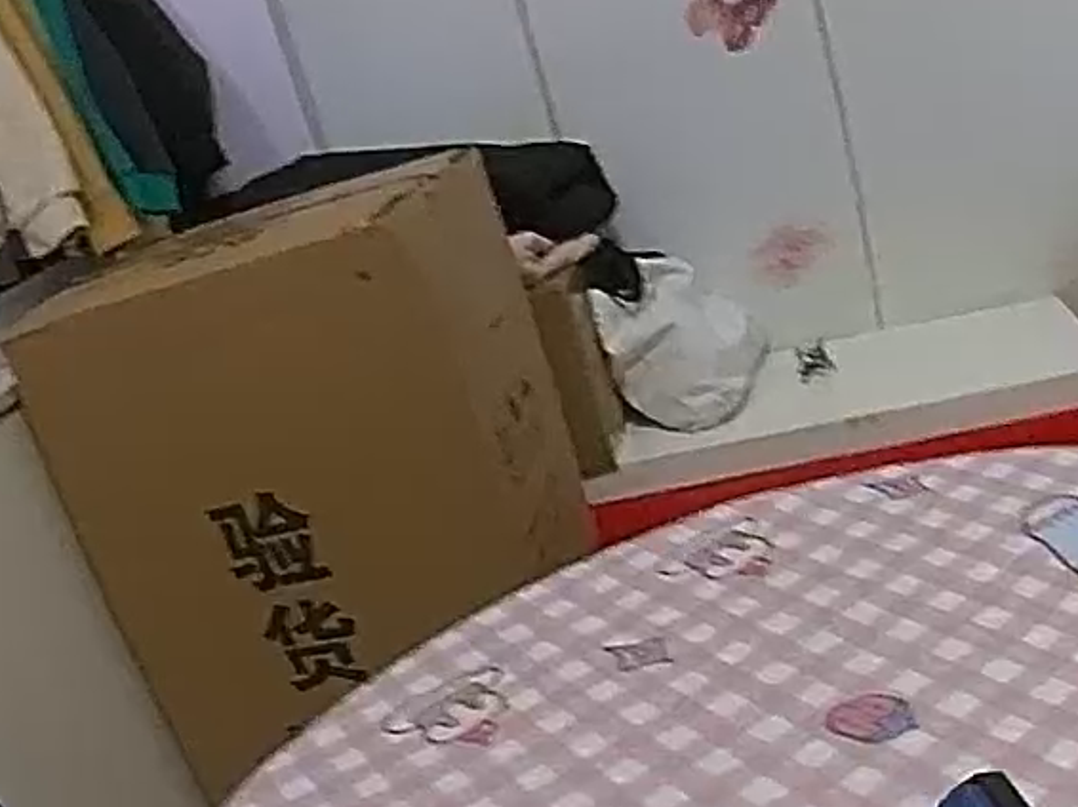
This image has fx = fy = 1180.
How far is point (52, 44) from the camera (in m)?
1.246
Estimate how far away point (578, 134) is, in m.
1.616
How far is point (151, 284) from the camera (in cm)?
106.6
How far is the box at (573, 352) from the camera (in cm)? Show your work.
Real size: about 24.6 cm
Endpoints: (551, 279), (610, 469)
Apparent size = sqrt((610 - 551)^2 + (469 - 279)^2) = 199 px
Distance from the camera = focal length * real size / apparent size = 1180 * 24.6 / 199 = 145.9 cm
